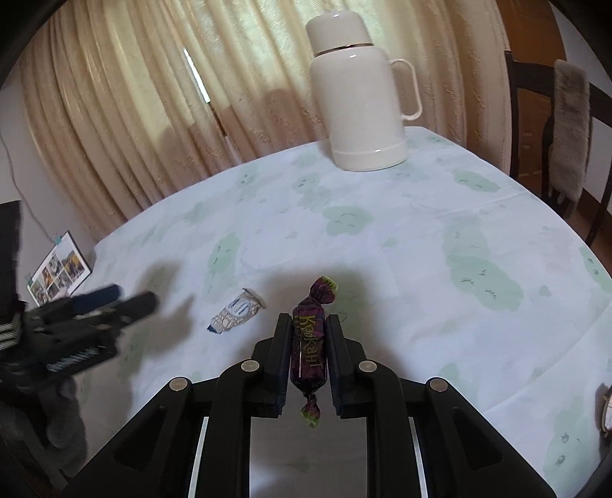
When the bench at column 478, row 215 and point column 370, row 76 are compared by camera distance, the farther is point column 370, row 76.
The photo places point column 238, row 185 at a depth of 42.0 centimetres.
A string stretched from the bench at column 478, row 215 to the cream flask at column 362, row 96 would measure 20.4 centimetres.
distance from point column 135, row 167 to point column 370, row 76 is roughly 96.7 centimetres
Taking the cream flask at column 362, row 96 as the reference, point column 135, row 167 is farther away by 49.5 centimetres.
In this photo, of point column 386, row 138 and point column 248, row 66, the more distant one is point column 248, row 66.
